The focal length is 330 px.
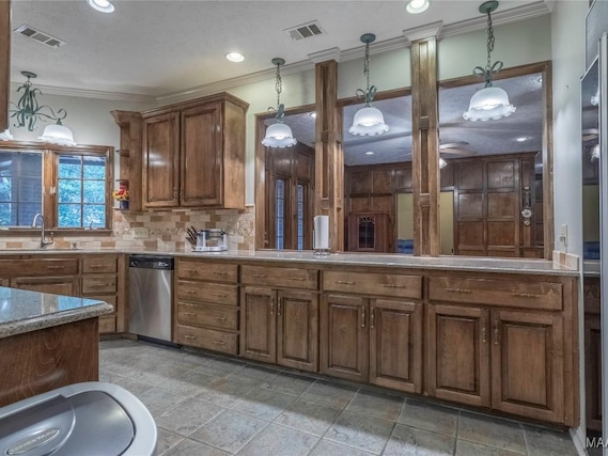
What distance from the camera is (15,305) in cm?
91

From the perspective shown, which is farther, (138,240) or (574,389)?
(138,240)

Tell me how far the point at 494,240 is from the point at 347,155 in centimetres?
309

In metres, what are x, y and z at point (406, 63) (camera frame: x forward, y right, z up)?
(2.82, 0.88, 1.40)

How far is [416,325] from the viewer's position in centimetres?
209

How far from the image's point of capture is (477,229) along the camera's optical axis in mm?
6080

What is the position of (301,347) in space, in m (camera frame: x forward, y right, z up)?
(2.48, -0.01, -0.89)

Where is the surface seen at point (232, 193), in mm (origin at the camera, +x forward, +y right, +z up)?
(3413, -726, 348)

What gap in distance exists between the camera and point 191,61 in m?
3.30

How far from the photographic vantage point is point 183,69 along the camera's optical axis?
11.4 ft

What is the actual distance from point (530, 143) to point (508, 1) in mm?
3727

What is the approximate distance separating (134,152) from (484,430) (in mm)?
4152

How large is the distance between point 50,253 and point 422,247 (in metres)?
3.51

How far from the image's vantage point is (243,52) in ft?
10.1

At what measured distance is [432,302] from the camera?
205 cm

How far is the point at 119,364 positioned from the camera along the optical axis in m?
2.79

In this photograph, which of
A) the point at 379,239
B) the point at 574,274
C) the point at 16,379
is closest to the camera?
the point at 16,379

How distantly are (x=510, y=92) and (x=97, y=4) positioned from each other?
3832 millimetres

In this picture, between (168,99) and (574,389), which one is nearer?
(574,389)

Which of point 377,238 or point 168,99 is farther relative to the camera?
point 377,238

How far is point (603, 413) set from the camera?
1148mm

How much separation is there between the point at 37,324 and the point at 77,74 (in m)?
3.81

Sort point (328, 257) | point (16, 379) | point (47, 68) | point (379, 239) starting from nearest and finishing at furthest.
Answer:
1. point (16, 379)
2. point (328, 257)
3. point (47, 68)
4. point (379, 239)
